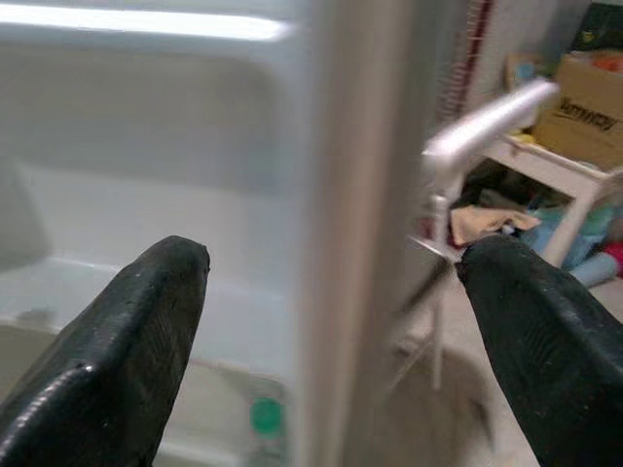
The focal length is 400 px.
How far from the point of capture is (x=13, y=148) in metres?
0.262

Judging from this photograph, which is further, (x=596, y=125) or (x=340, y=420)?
(x=596, y=125)

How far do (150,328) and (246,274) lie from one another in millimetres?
222

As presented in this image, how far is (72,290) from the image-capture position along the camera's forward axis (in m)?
0.325

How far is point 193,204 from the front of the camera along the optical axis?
0.847ft

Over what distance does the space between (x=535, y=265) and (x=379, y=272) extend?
0.104m

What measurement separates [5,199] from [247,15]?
0.900 ft

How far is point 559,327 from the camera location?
6.5 cm

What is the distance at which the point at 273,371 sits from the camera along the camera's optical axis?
0.922 ft

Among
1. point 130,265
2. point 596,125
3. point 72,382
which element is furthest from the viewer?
point 596,125

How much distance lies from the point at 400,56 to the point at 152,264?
0.314 ft

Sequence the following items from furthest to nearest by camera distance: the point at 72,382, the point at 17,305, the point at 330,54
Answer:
the point at 17,305, the point at 330,54, the point at 72,382

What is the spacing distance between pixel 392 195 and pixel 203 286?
0.087 m

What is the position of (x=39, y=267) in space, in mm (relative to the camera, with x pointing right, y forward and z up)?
(-231, 331, -32)

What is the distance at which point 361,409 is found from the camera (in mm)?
257

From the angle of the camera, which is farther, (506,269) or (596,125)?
(596,125)

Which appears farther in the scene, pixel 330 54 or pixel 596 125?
pixel 596 125

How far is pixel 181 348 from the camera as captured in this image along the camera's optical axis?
7.9 centimetres

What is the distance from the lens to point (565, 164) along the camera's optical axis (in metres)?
1.125

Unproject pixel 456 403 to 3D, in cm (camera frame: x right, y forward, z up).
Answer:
(35.7, 94.4, -42.4)

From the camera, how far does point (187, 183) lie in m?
0.247

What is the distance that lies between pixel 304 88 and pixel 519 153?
1.301 m

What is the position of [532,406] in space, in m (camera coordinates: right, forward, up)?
(0.041, 0.071, -0.032)
